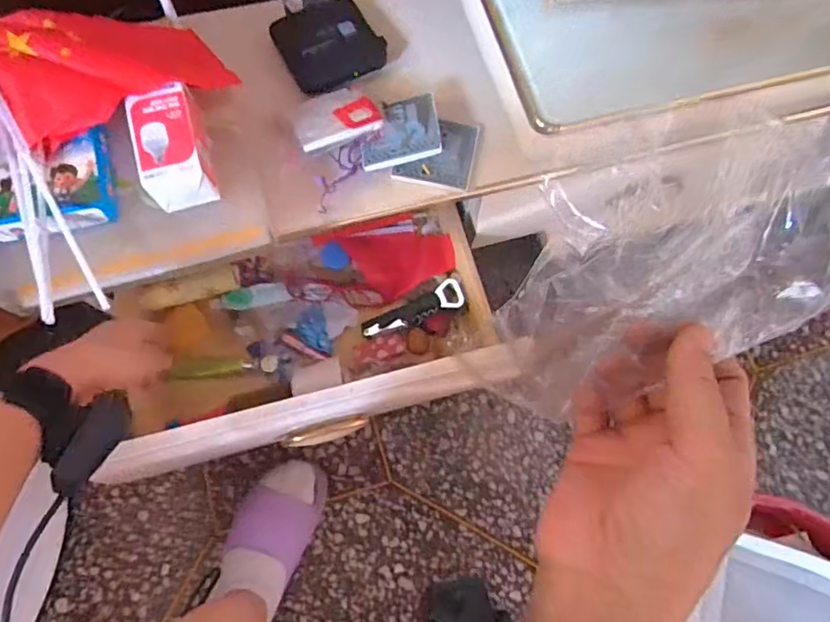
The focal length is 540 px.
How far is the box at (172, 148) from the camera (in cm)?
48.7
